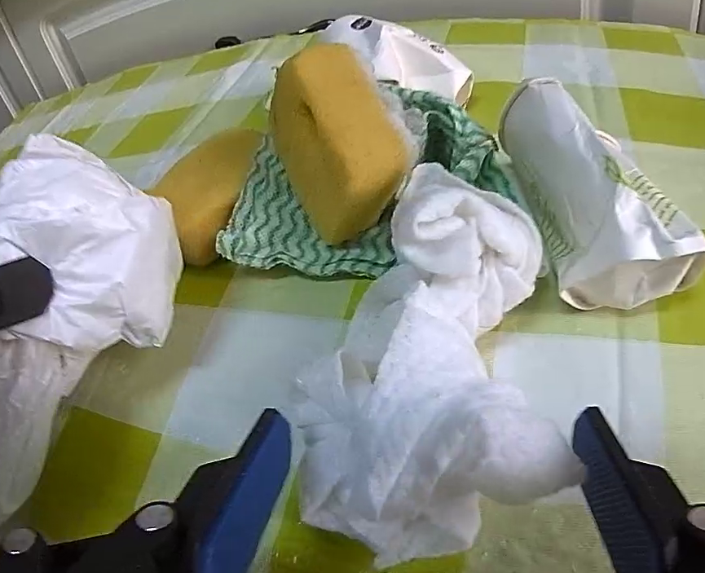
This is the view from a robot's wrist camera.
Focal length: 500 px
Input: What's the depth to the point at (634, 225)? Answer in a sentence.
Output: The estimated depth of the point at (634, 225) from the camera is 12.6 cm.
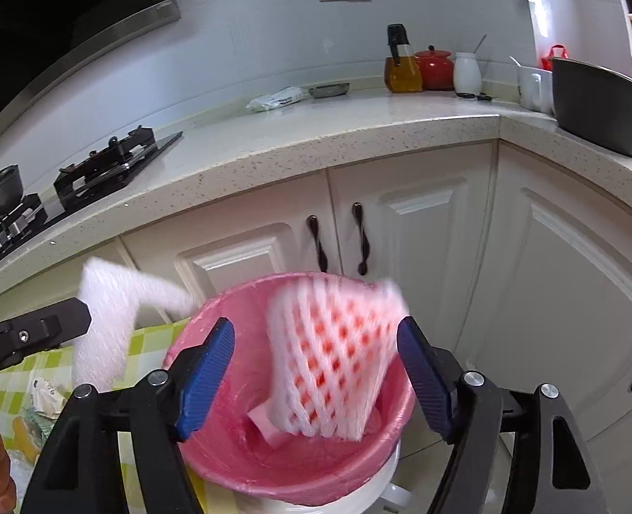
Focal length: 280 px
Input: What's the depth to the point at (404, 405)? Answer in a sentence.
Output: The estimated depth of the point at (404, 405) from the camera is 17.4 cm.
